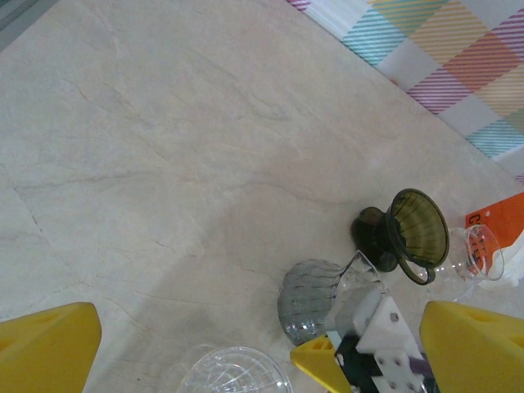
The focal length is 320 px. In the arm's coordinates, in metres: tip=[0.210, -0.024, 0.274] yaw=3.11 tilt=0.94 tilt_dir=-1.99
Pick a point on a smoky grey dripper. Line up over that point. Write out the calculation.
Smoky grey dripper: pixel (315, 299)
Where the gripper would land: (133, 326)
Offset right in the image ≈ 0.163 m
Offset up in the image ≈ 0.026 m
Image right, in the arm's axes = (cos(yaw), sin(yaw)) = (cos(3.11), sin(3.11)) = (-1.000, 0.032)
Image up, in the arm's axes = (-sin(yaw), cos(yaw)) = (-0.032, -1.000)
Move = offset right × image right + offset up × image up = 0.163 × (-1.000, 0.032) + 0.026 × (-0.032, -1.000) = (-0.164, -0.021) m
Target = tip + move = (0.210, -0.024) + (-0.164, -0.021) = (0.046, -0.045) m
Distance to move = √((-0.164)² + (-0.021)²) = 0.165 m
Lined up before moving (within 0.02 m)? 0.165 ≥ 0.02, so no
